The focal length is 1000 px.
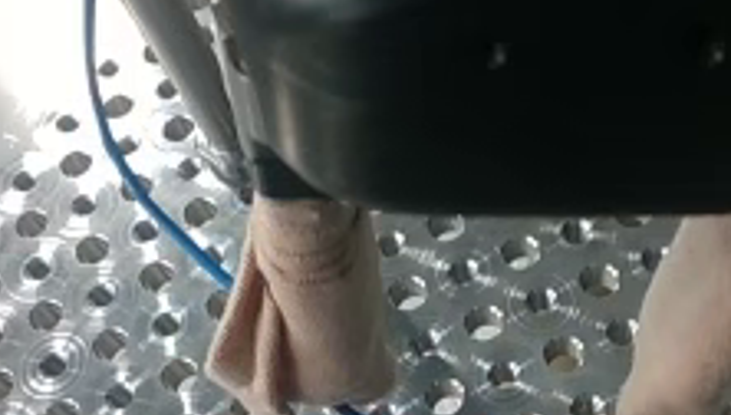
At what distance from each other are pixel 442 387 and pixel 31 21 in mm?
171

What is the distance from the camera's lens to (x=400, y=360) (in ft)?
0.741

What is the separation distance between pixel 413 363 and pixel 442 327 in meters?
0.011

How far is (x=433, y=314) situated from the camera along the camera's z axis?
23.0cm

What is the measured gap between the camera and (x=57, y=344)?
0.248 meters

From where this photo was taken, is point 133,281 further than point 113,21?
No

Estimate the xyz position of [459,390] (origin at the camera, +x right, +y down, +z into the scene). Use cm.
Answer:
(2.1, 4.1, 22.0)

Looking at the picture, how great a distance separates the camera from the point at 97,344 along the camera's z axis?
246mm

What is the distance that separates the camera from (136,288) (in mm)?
252

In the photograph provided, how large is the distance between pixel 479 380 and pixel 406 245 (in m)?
0.040

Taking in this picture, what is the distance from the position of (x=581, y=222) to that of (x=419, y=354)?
0.163 feet

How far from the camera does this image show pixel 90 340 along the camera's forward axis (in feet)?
0.809

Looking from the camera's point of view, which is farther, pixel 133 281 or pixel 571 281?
pixel 133 281

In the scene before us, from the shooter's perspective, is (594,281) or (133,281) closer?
(594,281)

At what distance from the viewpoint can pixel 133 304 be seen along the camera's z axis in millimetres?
249

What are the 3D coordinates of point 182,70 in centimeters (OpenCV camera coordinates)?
(-4.1, -3.0, 23.5)

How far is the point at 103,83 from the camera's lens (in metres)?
0.291
